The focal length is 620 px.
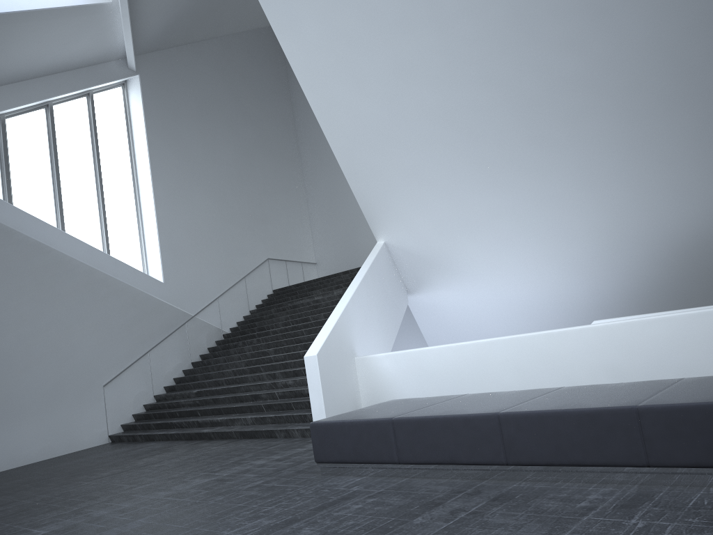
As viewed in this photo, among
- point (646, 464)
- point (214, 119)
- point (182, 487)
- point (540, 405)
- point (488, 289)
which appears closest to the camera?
point (646, 464)

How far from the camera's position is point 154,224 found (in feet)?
54.6

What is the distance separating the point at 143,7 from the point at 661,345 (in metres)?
14.0

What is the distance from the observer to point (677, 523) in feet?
11.9

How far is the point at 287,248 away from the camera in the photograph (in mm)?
22523

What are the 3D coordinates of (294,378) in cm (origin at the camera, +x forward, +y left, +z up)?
(1223, 123, -220)

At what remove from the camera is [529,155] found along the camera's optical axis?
35.2ft

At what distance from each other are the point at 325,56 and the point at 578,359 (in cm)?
667

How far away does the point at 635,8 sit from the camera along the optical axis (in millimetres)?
7826

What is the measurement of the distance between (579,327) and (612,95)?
3416mm

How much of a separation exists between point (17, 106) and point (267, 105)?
10861 mm

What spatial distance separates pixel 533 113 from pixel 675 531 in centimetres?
763

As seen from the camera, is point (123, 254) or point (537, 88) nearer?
point (537, 88)

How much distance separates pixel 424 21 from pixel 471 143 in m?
2.49

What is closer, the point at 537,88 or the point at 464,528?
the point at 464,528

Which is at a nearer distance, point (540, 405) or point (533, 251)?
point (540, 405)

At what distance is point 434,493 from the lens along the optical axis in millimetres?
5158

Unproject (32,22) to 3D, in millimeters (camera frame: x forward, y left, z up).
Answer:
(12297, 6455, 4874)

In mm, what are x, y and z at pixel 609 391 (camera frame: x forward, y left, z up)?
(5451, -2234, -1097)

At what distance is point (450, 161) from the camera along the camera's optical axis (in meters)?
11.8

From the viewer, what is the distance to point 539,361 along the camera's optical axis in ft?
29.4

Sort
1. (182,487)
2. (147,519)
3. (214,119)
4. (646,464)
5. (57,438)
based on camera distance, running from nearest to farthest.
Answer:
(646,464) → (147,519) → (182,487) → (57,438) → (214,119)

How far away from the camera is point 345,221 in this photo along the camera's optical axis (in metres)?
23.2
